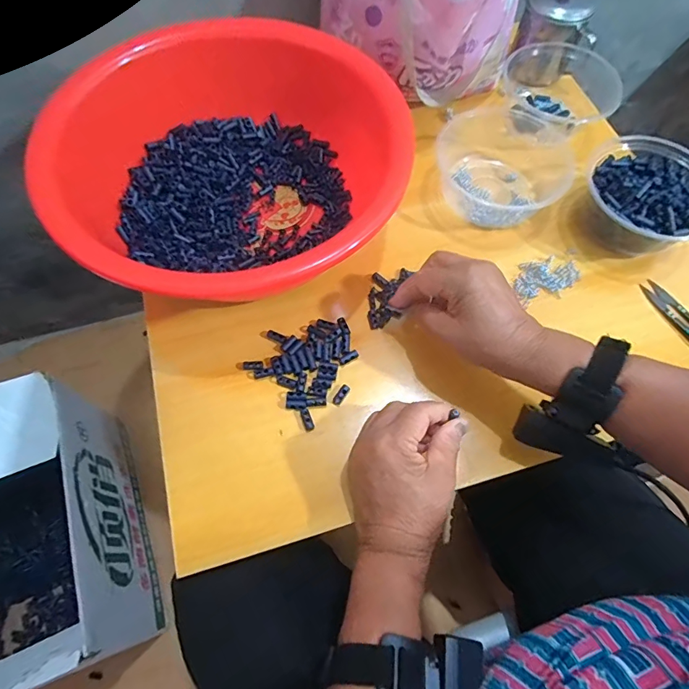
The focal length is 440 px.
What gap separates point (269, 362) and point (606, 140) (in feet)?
1.608

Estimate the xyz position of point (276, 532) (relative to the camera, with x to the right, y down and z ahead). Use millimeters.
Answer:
(-55, 152, 358)

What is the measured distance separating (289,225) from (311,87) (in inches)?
5.84

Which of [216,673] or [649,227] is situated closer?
[216,673]

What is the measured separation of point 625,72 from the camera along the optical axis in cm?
74.0

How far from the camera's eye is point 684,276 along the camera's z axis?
0.461m

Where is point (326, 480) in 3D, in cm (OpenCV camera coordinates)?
(-1.5, 11.6, 38.0)

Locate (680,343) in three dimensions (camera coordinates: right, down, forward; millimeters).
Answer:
(328, -1, 433)

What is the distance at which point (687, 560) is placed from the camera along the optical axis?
15.04 inches

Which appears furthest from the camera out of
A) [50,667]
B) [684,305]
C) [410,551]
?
[50,667]

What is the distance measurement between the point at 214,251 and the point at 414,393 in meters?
0.244

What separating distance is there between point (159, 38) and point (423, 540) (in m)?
0.504

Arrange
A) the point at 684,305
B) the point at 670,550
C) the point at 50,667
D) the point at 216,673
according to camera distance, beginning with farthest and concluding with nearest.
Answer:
the point at 50,667, the point at 684,305, the point at 670,550, the point at 216,673

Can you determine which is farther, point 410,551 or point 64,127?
point 64,127

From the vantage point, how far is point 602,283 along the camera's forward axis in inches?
18.30

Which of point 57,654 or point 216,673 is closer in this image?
point 216,673

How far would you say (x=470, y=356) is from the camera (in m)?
0.356

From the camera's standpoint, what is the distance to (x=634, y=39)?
2.232 ft

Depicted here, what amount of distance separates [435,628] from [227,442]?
0.574m

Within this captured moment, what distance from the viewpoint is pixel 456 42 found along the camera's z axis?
0.444m

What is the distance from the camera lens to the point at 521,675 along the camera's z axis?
0.287 m

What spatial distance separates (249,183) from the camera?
49.4 cm

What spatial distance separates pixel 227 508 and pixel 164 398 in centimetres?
11.5
